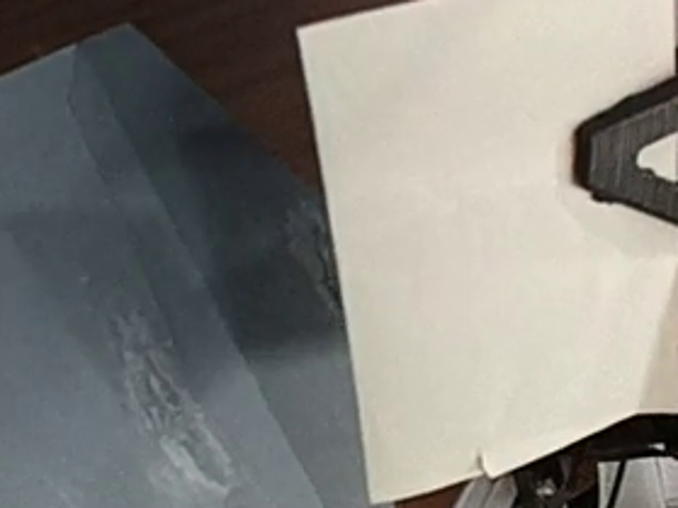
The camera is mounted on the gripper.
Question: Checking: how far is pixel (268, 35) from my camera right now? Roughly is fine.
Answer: 33 cm

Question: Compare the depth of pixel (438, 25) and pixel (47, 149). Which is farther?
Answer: pixel (47, 149)

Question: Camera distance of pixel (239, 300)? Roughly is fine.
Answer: 28 cm

